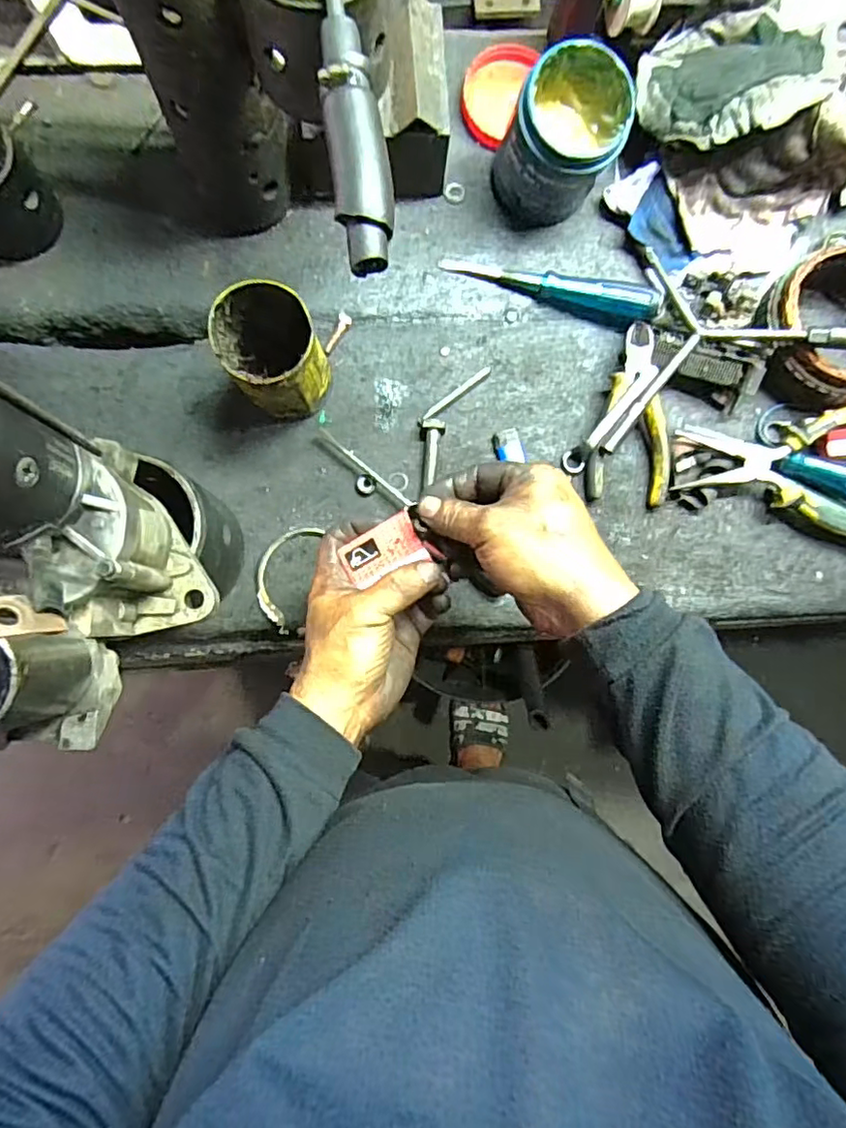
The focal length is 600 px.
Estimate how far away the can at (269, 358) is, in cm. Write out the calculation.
Edges: (269, 280), (269, 416)
Physical size across the line of sight ≈ 11.1 cm
Size in the image = 416 - 280 = 136 px
Distance from the camera = focal length × physical size / size in the image = 600 × 11.1 / 136 = 49.0 cm
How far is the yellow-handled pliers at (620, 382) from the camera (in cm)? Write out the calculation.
Edges: (636, 322), (653, 509)
Physical size across the line of sight ≈ 16.6 cm
Size in the image = √((653 - 636)² + (509 - 322)²) = 188 px
Distance from the camera = focal length × physical size / size in the image = 600 × 16.6 / 188 = 53.0 cm
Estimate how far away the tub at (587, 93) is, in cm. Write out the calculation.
Edges: (599, 41), (522, 229)
Physical size across the line of sight ≈ 17.3 cm
Size in the image = √((599 - 522)² + (229 - 41)²) = 203 px
Distance from the camera = focal length × physical size / size in the image = 600 × 17.3 / 203 = 51.1 cm
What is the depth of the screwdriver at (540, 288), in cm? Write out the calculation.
Edges: (438, 266), (661, 308)
Physical size across the line of sight ≈ 20.5 cm
Size in the image = √((661 - 438)² + (308 - 266)²) = 227 px
Distance from the camera = focal length × physical size / size in the image = 600 × 20.5 / 227 = 54.2 cm
